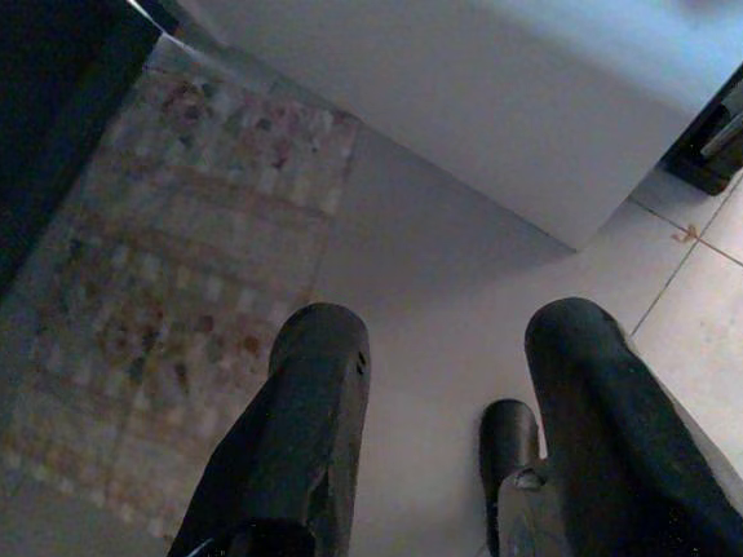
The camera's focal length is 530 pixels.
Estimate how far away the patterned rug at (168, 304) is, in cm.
73.0
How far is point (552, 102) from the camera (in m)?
0.307
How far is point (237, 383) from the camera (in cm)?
68.7
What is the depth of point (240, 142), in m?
0.713
